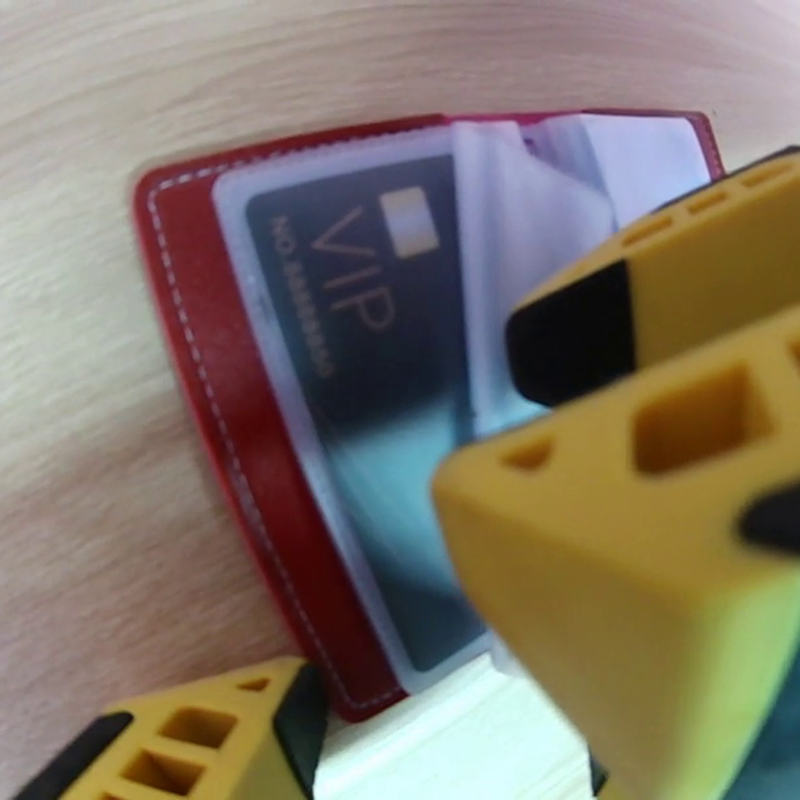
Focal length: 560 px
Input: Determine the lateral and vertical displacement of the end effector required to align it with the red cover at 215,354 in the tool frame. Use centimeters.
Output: Move the gripper 3.7 cm left and 5.5 cm up.
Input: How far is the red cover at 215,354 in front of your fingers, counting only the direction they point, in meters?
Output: Approximately 0.017 m.
